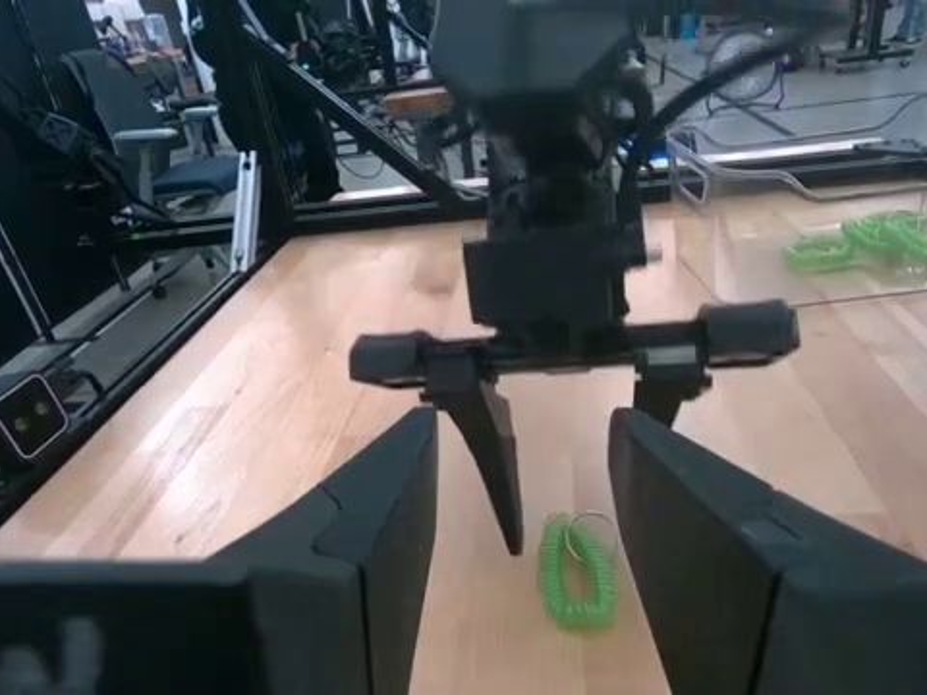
Aligning the claw with the green keychain at column 576, row 566 in the gripper's own frame takes 40 millimetres right and 135 millimetres down.
The green keychain at column 576, row 566 appears at a camera distance of 282 millimetres.
